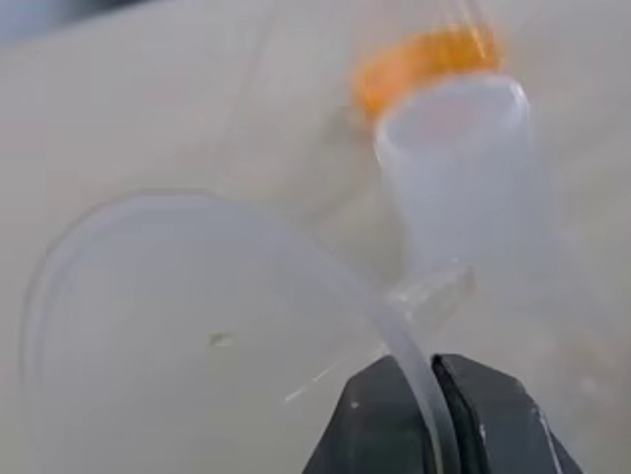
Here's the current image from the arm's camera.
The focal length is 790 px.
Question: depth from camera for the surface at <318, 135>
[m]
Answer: 0.485 meters

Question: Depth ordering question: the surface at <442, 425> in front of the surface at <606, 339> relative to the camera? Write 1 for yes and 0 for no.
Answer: 1

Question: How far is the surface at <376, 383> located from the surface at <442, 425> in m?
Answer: 0.008 meters

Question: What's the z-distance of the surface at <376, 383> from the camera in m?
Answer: 0.079 meters

